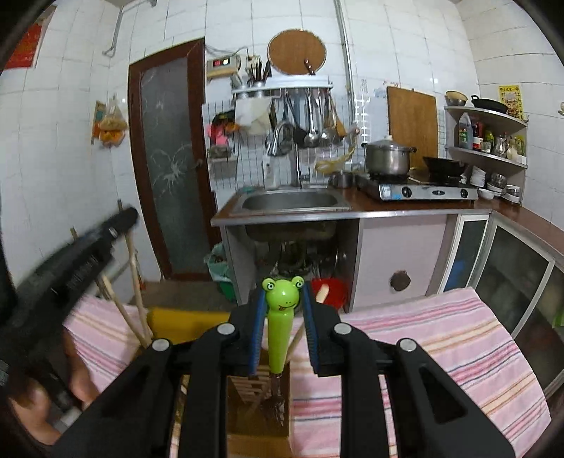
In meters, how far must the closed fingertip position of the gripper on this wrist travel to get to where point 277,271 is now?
1.150

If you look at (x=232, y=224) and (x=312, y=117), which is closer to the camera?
(x=232, y=224)

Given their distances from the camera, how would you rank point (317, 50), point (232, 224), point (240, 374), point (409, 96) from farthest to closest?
point (409, 96) → point (317, 50) → point (232, 224) → point (240, 374)

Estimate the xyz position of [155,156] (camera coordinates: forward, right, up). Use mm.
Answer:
(1307, -917, 535)

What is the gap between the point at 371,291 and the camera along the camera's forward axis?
1078mm

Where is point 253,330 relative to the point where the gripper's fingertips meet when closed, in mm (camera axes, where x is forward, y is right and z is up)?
(-53, -12, -1)

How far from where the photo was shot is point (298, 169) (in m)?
1.228

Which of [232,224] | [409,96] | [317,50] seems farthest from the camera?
[409,96]

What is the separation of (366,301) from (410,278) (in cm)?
29.2

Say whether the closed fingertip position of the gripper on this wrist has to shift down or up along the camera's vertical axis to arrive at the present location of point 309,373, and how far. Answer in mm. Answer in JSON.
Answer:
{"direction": "down", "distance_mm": 154}

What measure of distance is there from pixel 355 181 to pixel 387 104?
24.20 inches

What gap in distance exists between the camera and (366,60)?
3.355 feet

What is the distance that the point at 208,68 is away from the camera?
1035 mm

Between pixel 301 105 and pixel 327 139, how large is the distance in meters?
0.255

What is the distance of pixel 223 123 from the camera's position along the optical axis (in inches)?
45.07

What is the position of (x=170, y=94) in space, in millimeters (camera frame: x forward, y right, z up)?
(1127, -775, 936)

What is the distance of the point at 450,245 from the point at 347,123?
939 mm

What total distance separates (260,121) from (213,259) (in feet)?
2.834

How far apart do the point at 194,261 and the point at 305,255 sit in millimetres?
958

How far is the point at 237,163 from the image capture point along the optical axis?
1.311 m

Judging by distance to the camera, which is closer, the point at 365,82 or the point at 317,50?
the point at 317,50

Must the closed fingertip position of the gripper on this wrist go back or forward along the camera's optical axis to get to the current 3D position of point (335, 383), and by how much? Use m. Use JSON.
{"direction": "forward", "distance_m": 0.095}

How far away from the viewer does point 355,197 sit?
1015mm

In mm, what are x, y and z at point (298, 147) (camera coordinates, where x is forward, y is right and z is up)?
(1175, 86, 477)

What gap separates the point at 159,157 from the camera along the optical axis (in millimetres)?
1311

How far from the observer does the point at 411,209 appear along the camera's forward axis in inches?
32.78
